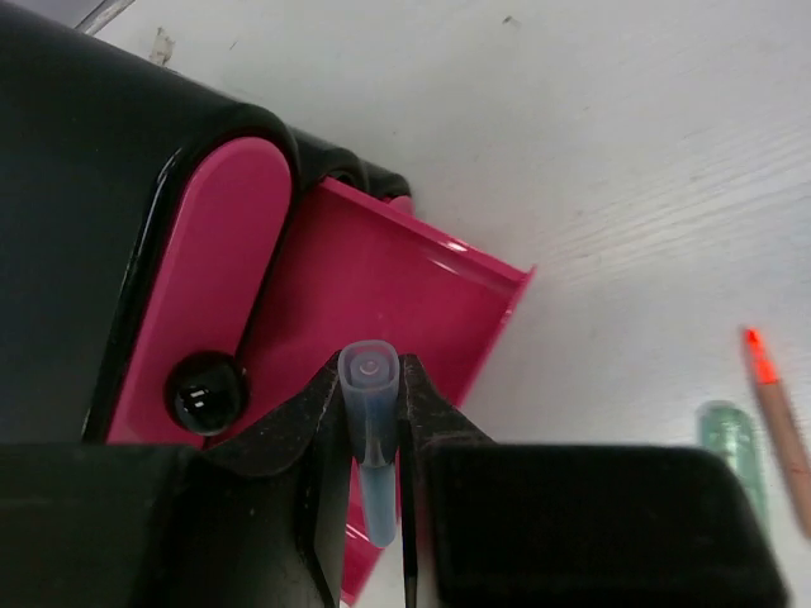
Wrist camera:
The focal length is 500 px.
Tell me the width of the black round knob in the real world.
2.9 centimeters.
